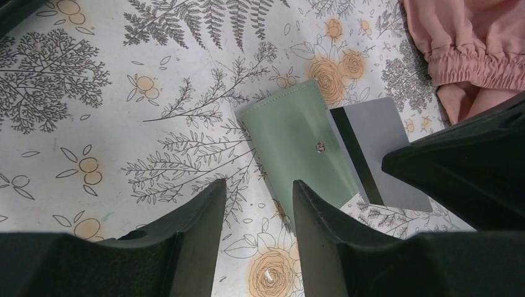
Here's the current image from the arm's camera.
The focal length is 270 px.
Q: How far is the wallet located at (294, 140) in front of your fingers, counting only the gripper's forward direction (cm)?
A: 5.3 cm
Q: Looking at the gripper, is the wallet located at (294, 140) off to its left or its right?
A: right
